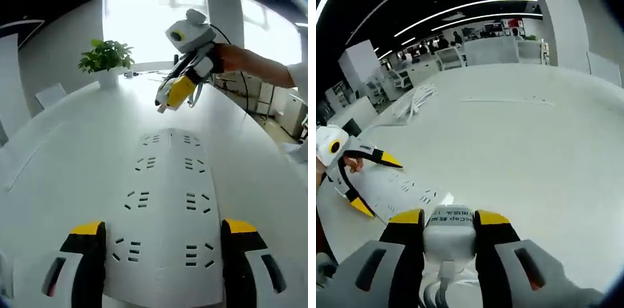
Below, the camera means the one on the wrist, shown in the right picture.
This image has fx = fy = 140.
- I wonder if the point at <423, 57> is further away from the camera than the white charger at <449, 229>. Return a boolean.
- true
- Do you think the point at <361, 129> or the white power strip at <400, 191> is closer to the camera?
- the white power strip at <400, 191>
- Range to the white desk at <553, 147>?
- 21.9 cm
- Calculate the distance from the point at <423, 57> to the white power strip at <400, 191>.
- 461.2 cm
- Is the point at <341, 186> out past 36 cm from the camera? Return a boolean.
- false
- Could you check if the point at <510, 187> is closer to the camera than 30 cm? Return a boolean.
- true
